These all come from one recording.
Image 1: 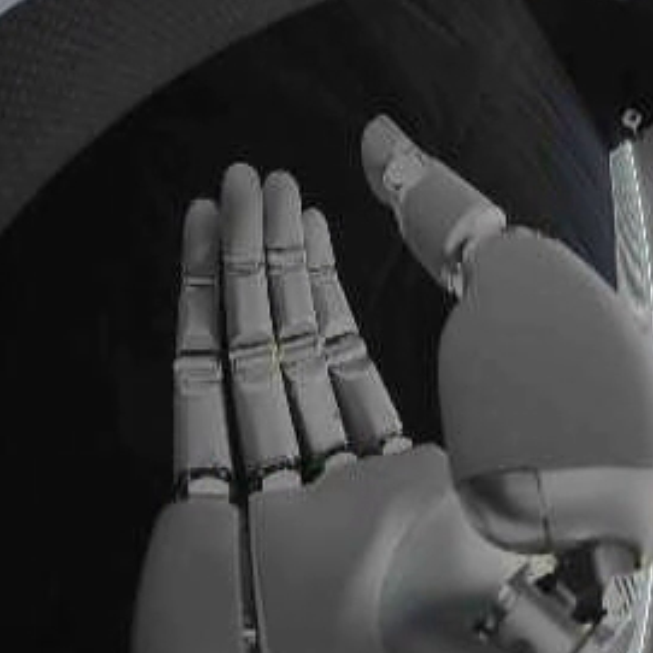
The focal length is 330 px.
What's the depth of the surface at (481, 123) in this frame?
1126mm

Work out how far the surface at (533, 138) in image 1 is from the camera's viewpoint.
1323mm

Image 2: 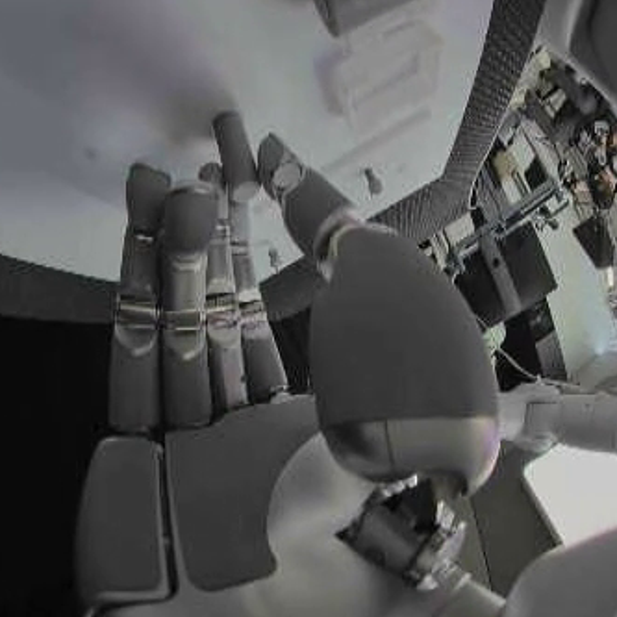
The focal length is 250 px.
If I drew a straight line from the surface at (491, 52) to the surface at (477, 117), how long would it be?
90mm

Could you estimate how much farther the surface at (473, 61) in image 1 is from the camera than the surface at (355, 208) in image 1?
403mm

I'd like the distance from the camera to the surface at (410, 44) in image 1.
995mm

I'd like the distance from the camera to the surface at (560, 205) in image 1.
1353mm

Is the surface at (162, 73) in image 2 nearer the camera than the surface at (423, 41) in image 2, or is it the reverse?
the surface at (162, 73) in image 2

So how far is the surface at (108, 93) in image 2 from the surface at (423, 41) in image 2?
177mm

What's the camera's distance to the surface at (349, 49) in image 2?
104mm

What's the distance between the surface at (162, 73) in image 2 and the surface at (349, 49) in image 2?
99mm

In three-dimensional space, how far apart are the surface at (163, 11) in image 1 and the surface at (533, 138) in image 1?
1766mm

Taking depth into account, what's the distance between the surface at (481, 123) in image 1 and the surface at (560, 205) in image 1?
674mm

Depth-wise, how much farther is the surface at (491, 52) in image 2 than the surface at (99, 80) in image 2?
78mm

